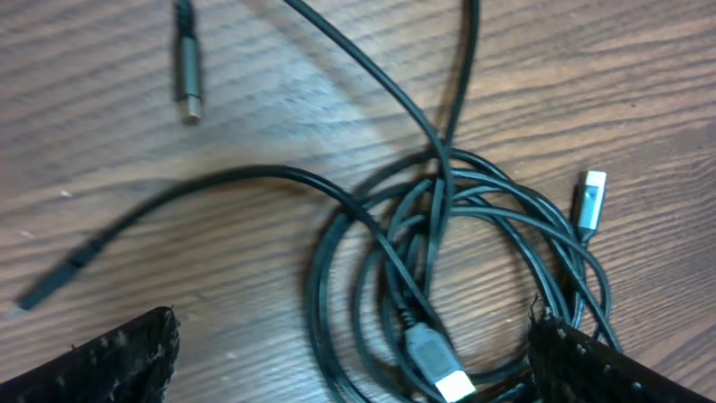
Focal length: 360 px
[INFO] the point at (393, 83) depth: 14.4 cm
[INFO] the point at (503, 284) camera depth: 17.5 cm
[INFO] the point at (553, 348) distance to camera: 8.5 cm
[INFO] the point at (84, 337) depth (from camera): 13.8 cm
